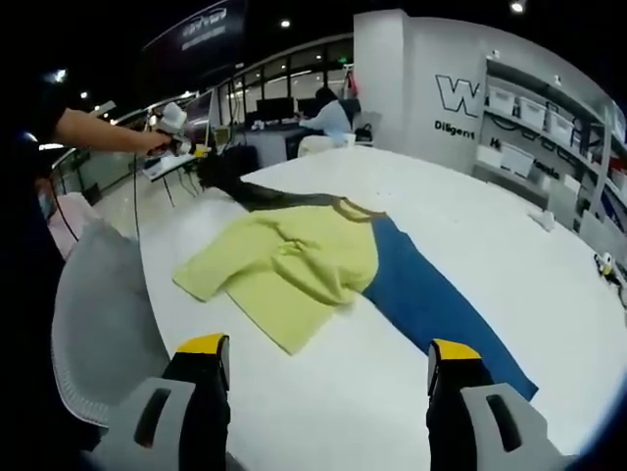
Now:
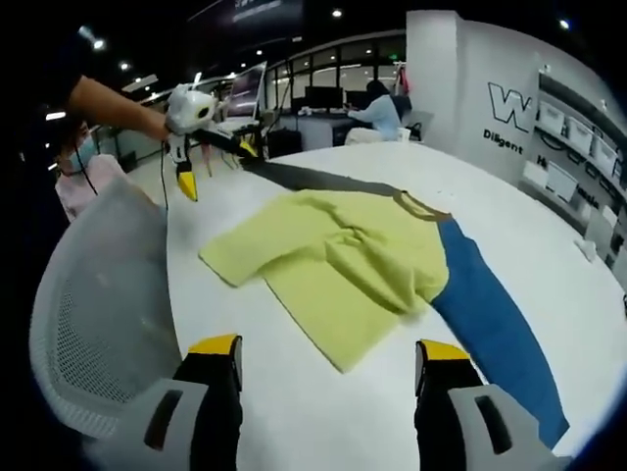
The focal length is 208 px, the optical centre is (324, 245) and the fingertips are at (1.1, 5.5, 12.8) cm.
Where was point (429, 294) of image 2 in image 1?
[360, 286]
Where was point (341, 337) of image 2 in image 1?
[288, 329]
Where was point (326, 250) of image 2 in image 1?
[272, 262]
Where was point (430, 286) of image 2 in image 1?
[358, 279]
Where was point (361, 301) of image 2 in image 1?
[303, 300]
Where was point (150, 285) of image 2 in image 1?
[136, 308]
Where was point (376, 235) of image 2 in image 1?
[313, 243]
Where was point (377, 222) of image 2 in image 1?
[315, 231]
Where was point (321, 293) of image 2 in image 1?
[271, 297]
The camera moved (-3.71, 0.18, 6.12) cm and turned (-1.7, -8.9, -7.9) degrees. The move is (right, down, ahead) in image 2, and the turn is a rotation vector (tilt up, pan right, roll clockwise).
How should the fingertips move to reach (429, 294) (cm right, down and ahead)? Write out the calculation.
Match in image 1: (360, 286)
Lens distortion: too large to triangulate
Depth by eye ~ 21.7 cm
Right of the camera ~ 12.3 cm
Down from the camera ~ 5.8 cm
Offset = (right, down, depth) - fingertips = (12.3, 5.8, 21.7) - (1.1, 5.5, 12.8) = (11.2, 0.3, 8.9) cm
Is that point where the fingertips would close? no
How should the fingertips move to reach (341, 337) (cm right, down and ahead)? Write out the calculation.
Match in image 1: (288, 329)
Lens distortion: too large to triangulate
Depth by eye ~ 19.0 cm
Right of the camera ~ 1.6 cm
Down from the camera ~ 9.0 cm
Offset = (right, down, depth) - fingertips = (1.6, 9.0, 19.0) - (1.1, 5.5, 12.8) = (0.5, 3.5, 6.2) cm
Is that point where the fingertips would close? no
